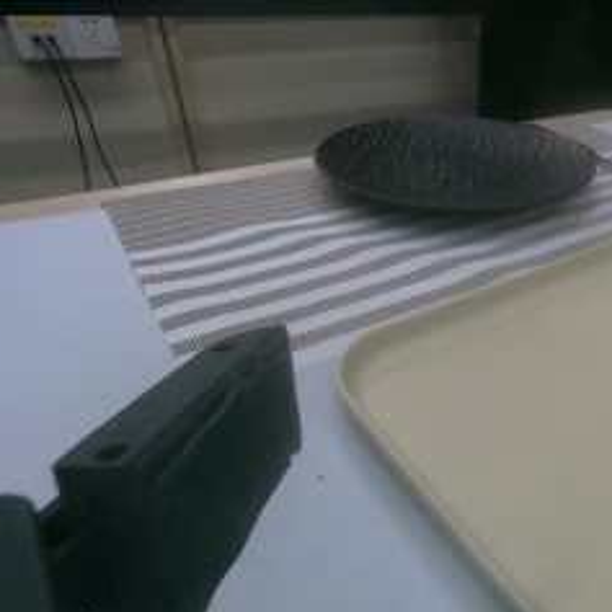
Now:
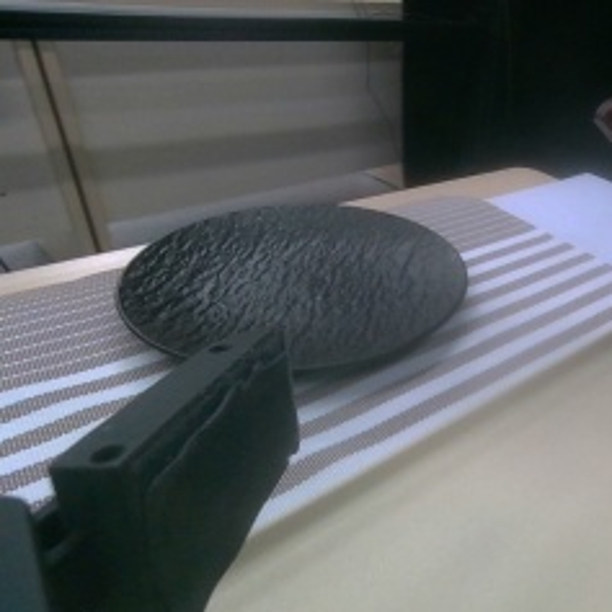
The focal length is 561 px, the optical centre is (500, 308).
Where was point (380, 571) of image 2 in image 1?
[565, 328]
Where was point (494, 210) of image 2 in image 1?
[597, 131]
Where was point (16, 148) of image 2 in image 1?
[146, 123]
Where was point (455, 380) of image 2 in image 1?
[593, 233]
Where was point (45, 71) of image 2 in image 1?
[170, 54]
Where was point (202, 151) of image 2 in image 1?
[297, 126]
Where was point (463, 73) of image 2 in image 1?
[539, 46]
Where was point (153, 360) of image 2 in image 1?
[347, 214]
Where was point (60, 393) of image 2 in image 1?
[286, 229]
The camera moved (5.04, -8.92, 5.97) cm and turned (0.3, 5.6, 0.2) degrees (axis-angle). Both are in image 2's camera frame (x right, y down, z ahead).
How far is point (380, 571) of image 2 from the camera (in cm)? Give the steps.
Same point in image 1: (565, 328)
Lens distortion: small
Corrected for the turn = (565, 328) rotated by (-0.3, -5.6, -0.2) degrees = (510, 331)
Disparity in y = 331 - 571 = -240 px
Pixels from centre = 331 - 308 = 23 px
Depth = (focal length * move down - pixels from centre * move ahead) / disparity = (561 * (-8.92) - 23 * 5.97) / (-240) = (-5004.12 - 137.31) / (-240) = -5141.43 / (-240) = 21.4 cm
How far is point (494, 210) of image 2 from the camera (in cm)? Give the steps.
Same point in image 1: (597, 131)
Lens distortion: small
Corrected for the turn = (597, 131) rotated by (-0.3, -5.6, -0.2) degrees = (541, 136)
Disparity in y = 136 - 210 = -74 px
Pixels from centre = 136 - 308 = -172 px
Depth = (focal length * move down - pixels from centre * move ahead) / disparity = (561 * (-8.92) - (-172) * 5.97) / (-74) = (-5004.12 - (-1026.84)) / (-74) = -3977.28 / (-74) = 53.7 cm
